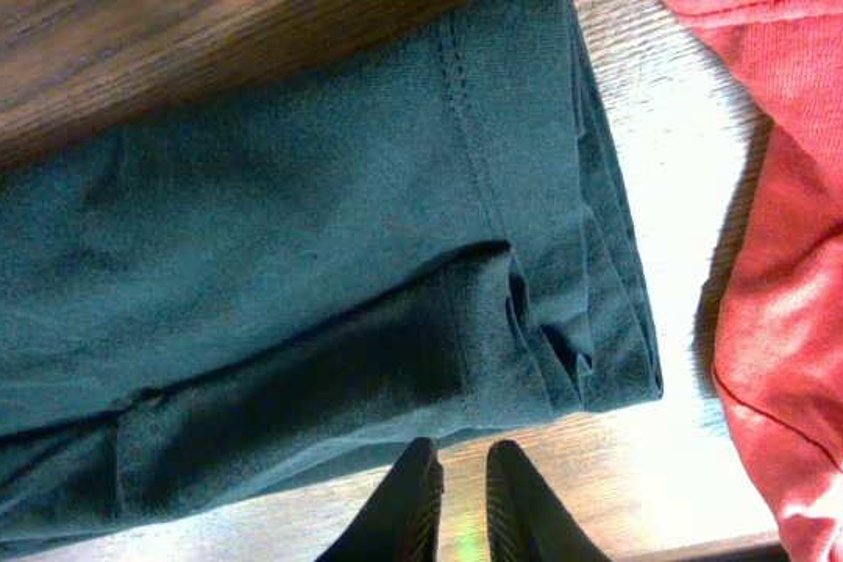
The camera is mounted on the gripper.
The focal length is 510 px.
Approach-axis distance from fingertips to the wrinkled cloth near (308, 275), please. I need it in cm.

6.2 cm

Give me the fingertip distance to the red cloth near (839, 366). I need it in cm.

12.0 cm

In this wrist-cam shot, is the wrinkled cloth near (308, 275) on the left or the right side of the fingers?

left

